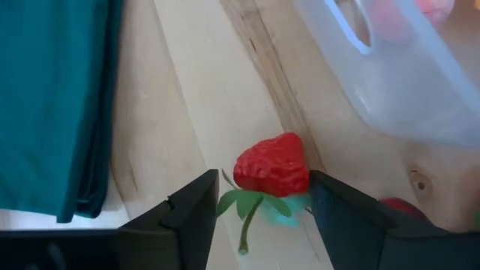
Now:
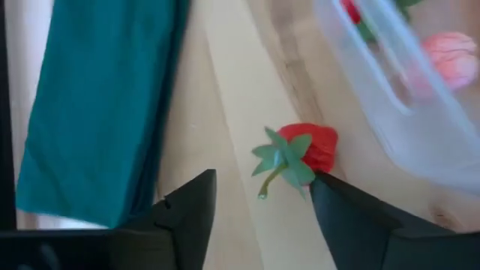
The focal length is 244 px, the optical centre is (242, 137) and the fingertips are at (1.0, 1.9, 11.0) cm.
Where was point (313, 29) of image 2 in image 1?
out of view
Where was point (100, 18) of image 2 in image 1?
out of view
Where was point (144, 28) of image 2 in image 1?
out of view
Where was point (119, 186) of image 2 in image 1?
[64, 169]
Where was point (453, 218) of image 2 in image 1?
[428, 173]
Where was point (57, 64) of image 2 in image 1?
out of view
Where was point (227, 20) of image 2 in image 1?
out of view
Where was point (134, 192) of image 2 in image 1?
[81, 173]
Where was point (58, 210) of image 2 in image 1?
[5, 203]
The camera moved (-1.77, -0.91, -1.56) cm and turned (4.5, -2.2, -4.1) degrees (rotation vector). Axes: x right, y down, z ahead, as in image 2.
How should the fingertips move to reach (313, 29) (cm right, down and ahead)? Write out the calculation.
Same point in image 1: out of view, so can't triangulate
Depth ≈ 14.6 cm
Right of the camera = (x - centre x) · depth / focal length = (313 - 242) · 14.6 / 244 = 4.2 cm
Down from the camera = (y - centre y) · depth / focal length = (29 - 137) · 14.6 / 244 = -6.5 cm
Offset = (right, down, depth) - fingertips = (4.2, -6.5, 14.6) - (1.0, 1.9, 11.0) = (3.2, -8.4, 3.6) cm
If I closed now, would that point be between the fingertips? no
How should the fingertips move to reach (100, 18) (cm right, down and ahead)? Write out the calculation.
Same point in image 1: out of view, so can't triangulate
Depth ≈ 18.4 cm
Right of the camera ≈ -10.9 cm
Down from the camera ≈ -9.1 cm
Offset = (right, down, depth) - fingertips = (-10.9, -9.1, 18.4) - (1.0, 1.9, 11.0) = (-11.9, -11.0, 7.4) cm
If I closed now, would that point be between the fingertips? no
